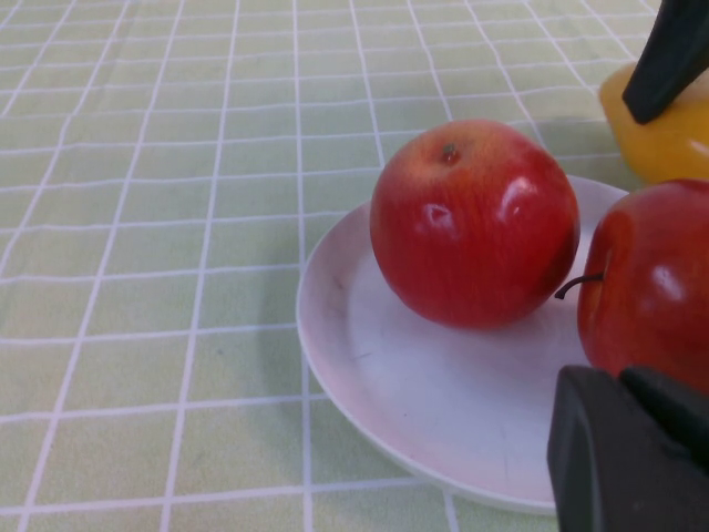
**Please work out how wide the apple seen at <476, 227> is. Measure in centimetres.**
My estimate is 8 cm.

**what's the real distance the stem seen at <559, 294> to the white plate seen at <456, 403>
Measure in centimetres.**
Straight line: 6 cm.

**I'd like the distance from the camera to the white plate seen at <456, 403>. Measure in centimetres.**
25 cm or so.

